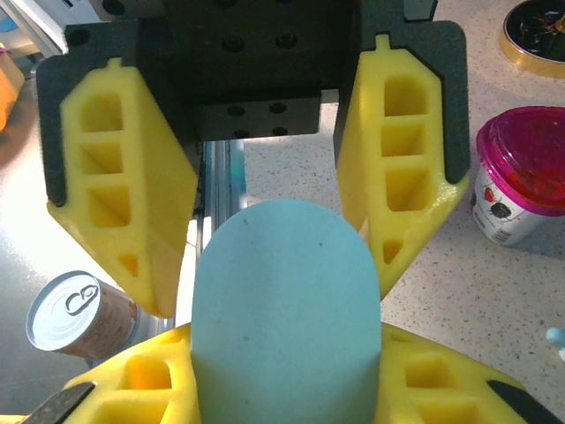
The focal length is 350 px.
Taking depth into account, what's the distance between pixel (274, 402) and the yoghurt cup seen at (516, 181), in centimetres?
About 26.9 centimeters.
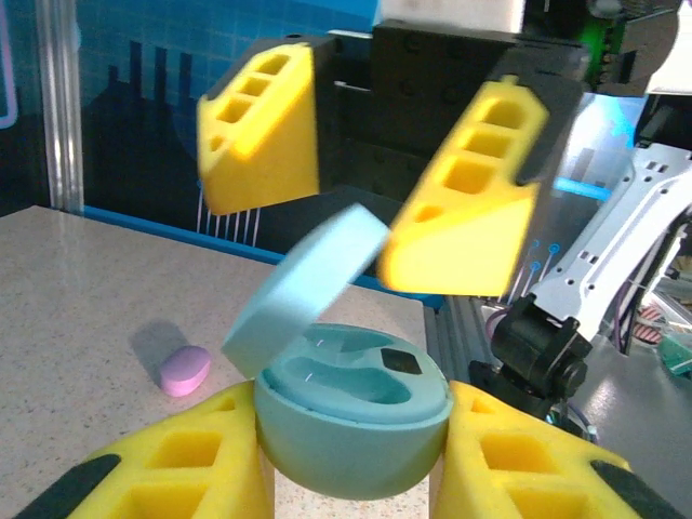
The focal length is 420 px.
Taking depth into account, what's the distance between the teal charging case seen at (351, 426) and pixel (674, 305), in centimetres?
About 118.0 centimeters.
